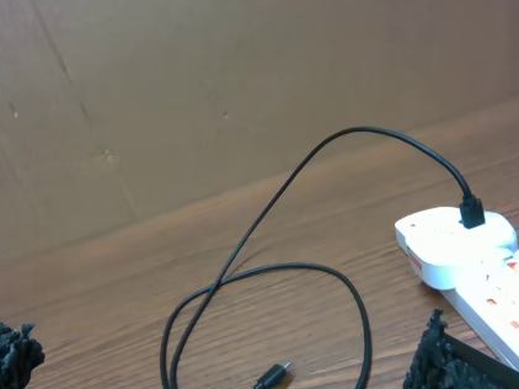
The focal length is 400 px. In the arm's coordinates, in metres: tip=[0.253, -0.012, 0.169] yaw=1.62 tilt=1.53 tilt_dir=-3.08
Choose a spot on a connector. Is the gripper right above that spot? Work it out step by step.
Connector: at (274, 376)
Where the gripper would land: below the picture
Error right in the picture ≈ -0.022 m
Error up in the picture ≈ 0.133 m
Picture right, in the arm's axes = (cos(yaw), sin(yaw)) = (cos(1.62), sin(1.62)) = (-0.049, 0.999)
Picture up, in the arm's axes = (-sin(yaw), cos(yaw)) = (-0.999, -0.049)
Move = error right × picture right + error up × picture up = -0.022 × (-0.049, 0.999) + 0.133 × (-0.999, -0.049) = (-0.132, -0.028) m
Goal = tip + move = (0.253, -0.012) + (-0.132, -0.028) = (0.121, -0.040) m
Length of the move = √((-0.132)² + (-0.028)²) = 0.135 m
Lined up (within 0.02 m)? 0.135 ≥ 0.02, so no
